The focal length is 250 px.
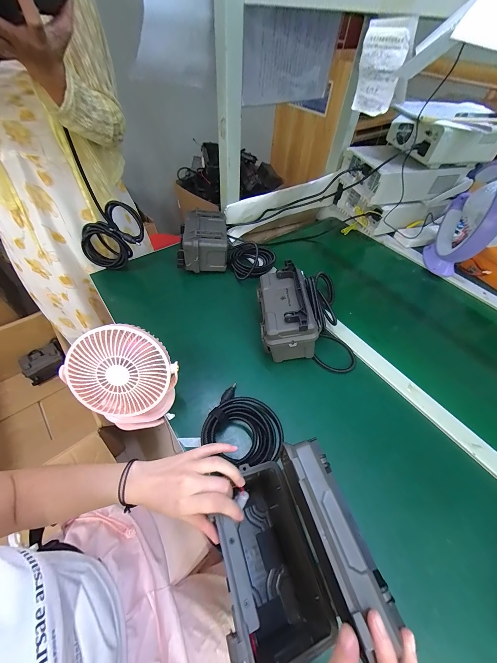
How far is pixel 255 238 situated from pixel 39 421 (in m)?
1.274

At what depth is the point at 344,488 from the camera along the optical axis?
0.425m

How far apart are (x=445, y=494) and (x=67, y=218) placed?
97.7 centimetres

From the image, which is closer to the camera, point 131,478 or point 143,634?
point 131,478

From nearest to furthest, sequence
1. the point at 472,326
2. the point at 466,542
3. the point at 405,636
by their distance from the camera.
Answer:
the point at 405,636 → the point at 466,542 → the point at 472,326

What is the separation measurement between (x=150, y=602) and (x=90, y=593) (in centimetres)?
12.1

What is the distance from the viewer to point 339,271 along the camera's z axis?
947 millimetres

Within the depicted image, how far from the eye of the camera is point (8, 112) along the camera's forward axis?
0.504 m

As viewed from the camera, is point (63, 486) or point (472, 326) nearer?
point (63, 486)

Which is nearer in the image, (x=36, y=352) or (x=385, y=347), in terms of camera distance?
(x=385, y=347)

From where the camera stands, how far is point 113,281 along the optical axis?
0.705 m

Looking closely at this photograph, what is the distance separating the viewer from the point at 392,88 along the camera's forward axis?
1.125 ft

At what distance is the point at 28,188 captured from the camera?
22.01 inches

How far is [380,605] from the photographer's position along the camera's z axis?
20.5cm

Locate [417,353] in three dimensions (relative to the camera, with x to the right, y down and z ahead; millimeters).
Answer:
(626, 82, 939)

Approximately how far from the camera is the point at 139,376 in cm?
39.3

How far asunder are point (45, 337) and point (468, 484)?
5.214 ft

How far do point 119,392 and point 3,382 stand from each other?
1235mm

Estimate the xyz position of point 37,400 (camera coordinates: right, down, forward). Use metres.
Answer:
(-0.988, 0.326, 1.189)

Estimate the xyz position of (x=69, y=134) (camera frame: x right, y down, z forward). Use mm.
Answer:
(-347, -381, 490)

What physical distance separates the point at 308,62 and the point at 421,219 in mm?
570

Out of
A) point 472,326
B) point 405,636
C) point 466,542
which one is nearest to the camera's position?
point 405,636

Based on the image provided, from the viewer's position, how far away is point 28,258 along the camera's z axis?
0.671 metres
